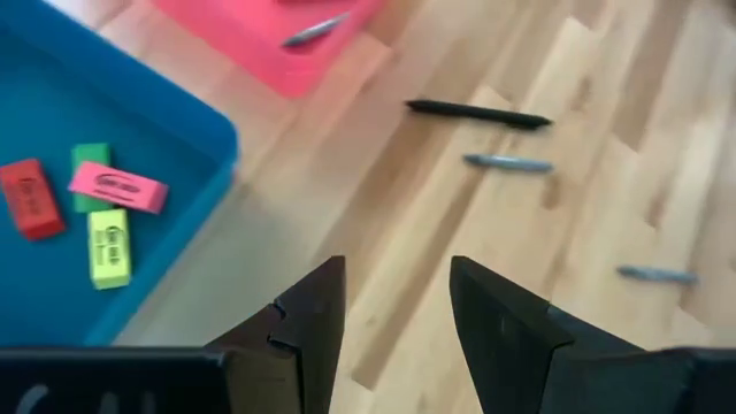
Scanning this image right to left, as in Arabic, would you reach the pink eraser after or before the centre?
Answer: after
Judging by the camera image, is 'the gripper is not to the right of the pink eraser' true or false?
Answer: false
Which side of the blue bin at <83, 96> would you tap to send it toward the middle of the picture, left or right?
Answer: left
